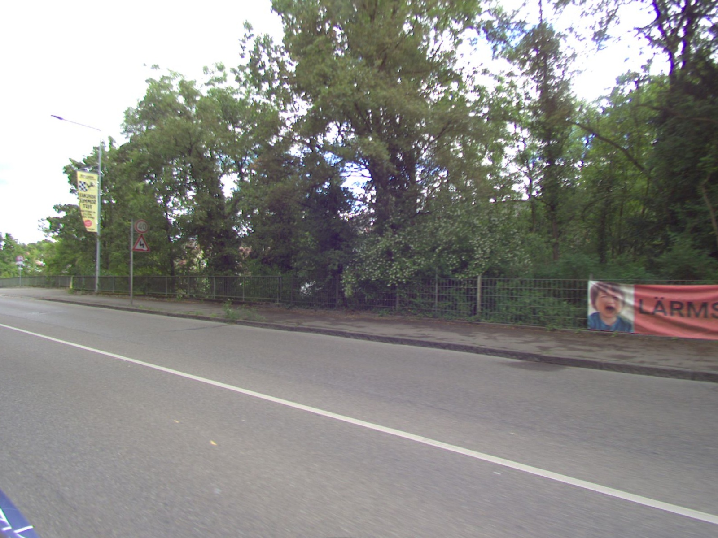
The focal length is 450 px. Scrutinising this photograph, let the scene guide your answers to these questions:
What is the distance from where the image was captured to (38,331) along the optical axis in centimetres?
1176

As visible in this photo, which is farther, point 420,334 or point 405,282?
point 405,282

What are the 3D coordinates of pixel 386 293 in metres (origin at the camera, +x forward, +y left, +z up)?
(13.29, -0.81, -0.72)

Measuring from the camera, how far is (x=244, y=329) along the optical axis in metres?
12.1

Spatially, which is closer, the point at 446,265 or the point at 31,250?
the point at 446,265

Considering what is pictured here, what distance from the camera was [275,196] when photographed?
1294cm

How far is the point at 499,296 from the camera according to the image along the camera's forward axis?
11.6m

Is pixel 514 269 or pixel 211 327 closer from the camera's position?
pixel 514 269

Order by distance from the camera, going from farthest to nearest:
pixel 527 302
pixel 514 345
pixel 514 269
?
pixel 514 269 → pixel 527 302 → pixel 514 345

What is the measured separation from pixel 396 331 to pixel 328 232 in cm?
588

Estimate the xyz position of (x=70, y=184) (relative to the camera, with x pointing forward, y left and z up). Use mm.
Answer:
(29833, 19724, 5623)

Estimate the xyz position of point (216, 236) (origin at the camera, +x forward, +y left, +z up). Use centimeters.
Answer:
(2097, 673, 149)

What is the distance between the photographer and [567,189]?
41.2 feet

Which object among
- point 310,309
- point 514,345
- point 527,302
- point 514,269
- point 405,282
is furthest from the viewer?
point 310,309

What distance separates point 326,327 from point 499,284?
5982mm

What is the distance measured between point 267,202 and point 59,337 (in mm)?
6331

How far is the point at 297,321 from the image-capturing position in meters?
12.5

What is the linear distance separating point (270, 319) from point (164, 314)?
510cm

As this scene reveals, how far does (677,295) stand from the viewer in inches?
339

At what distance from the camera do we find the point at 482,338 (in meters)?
9.09

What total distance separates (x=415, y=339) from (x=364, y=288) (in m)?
5.01

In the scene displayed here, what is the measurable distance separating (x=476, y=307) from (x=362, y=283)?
12.0ft

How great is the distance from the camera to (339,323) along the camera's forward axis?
12183mm
